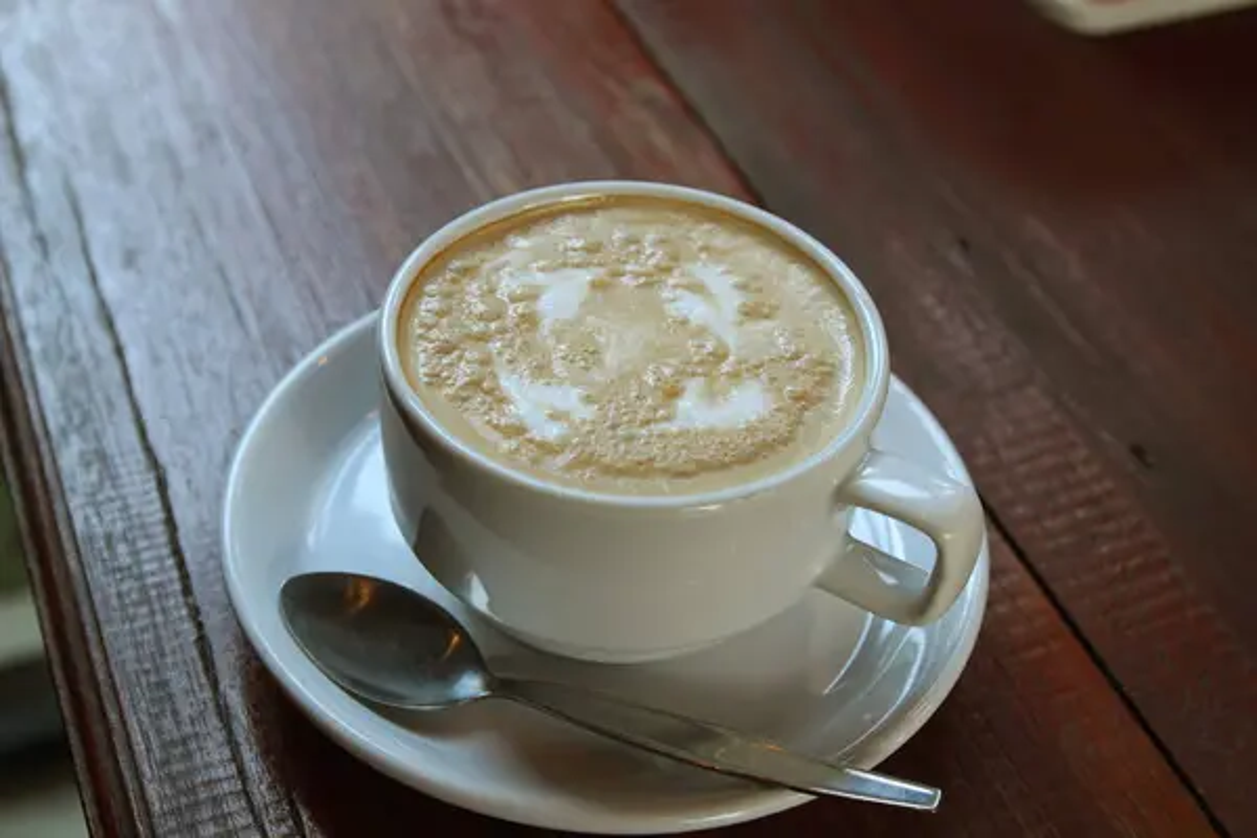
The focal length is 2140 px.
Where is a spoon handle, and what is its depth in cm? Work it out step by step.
Position in the image: (715, 746)
Edges: (497, 688), (937, 805)
Span in the image = √((937 − 497)² + (805 − 688)²) = 455 px
Actual span ≈ 8.2 cm
Distance from the camera = focal length × actual span ÷ span in the image = 2140 × 8.2 ÷ 455 = 38.6 cm
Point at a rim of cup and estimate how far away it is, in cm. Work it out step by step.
Position in the image: (633, 189)
Edges: (382, 315), (889, 365)
Span in the image = √((889 − 382)² + (365 − 315)²) = 509 px
Actual span ≈ 9.9 cm
Distance from the camera = focal length × actual span ÷ span in the image = 2140 × 9.9 ÷ 509 = 41.6 cm
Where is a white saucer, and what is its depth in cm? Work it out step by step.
Position in the image: (524, 748)
Edges: (229, 541), (920, 723)
Span in the image = √((920 − 229)² + (723 − 541)²) = 715 px
Actual span ≈ 13.8 cm
Distance from the camera = focal length × actual span ÷ span in the image = 2140 × 13.8 ÷ 715 = 41.3 cm
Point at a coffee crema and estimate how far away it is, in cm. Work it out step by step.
Position in the image: (633, 348)
Edges: (399, 327), (859, 365)
Span in the image = √((859 − 399)² + (365 − 327)²) = 462 px
Actual span ≈ 8.9 cm
Distance from the camera = focal length × actual span ÷ span in the image = 2140 × 8.9 ÷ 462 = 41.2 cm
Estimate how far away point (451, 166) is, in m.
0.54
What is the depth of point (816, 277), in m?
0.43
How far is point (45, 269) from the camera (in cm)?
49.2
